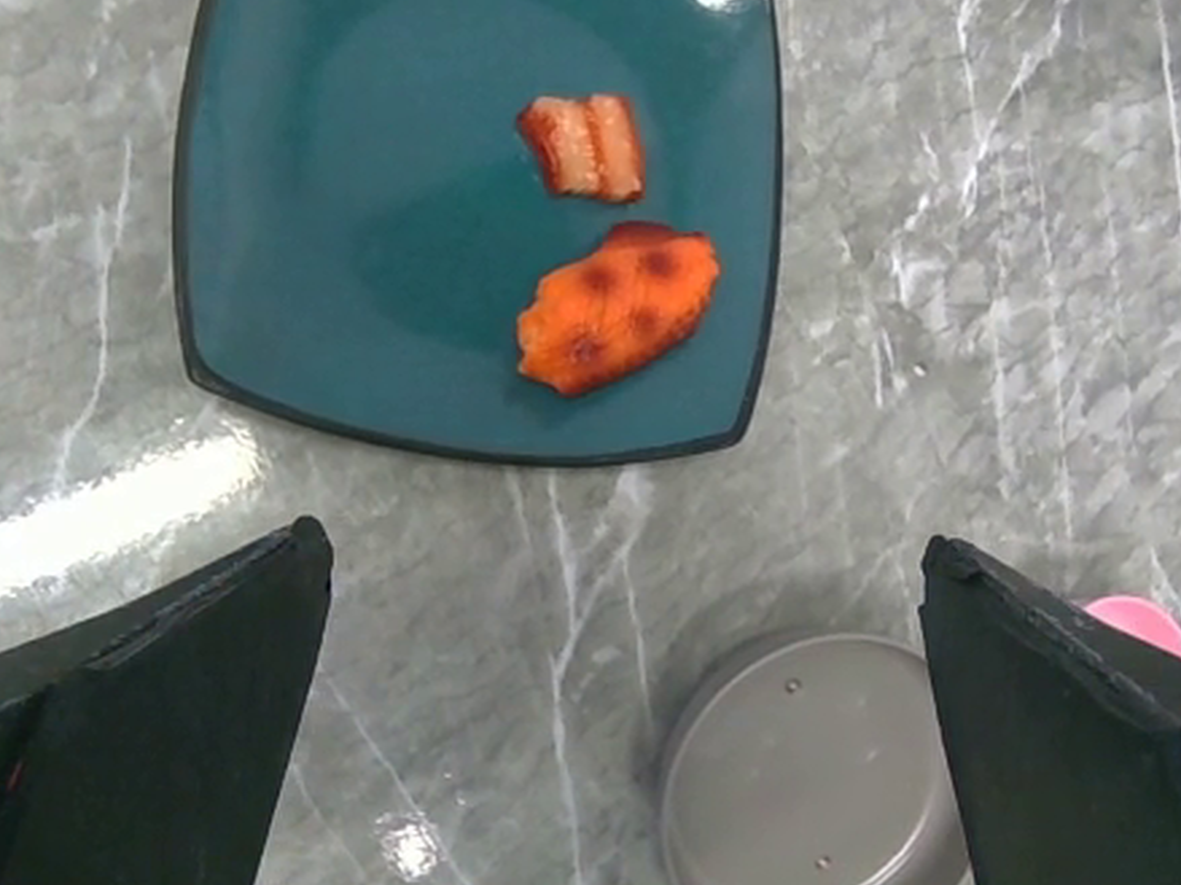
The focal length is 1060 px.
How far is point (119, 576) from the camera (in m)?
0.296
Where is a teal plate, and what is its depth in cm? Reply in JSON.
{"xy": [372, 229], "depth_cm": 31.7}
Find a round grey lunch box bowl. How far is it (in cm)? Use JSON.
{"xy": [813, 843], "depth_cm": 35.2}
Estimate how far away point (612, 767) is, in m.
0.338
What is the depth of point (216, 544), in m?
0.305
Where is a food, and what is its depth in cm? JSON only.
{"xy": [609, 310], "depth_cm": 32.2}
